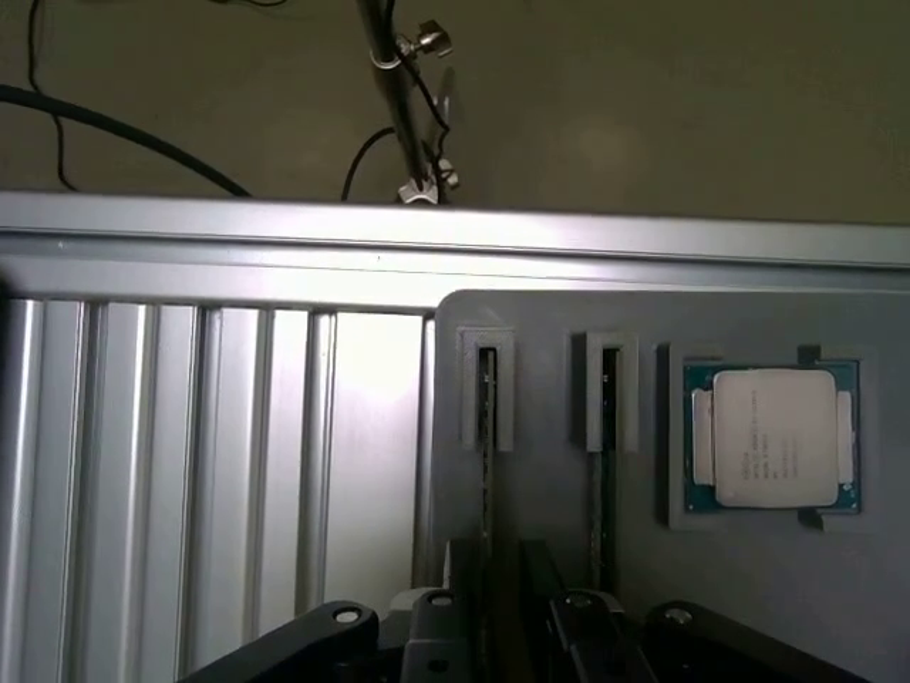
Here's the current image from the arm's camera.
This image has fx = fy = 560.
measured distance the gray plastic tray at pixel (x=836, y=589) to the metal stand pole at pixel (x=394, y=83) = 379 mm.
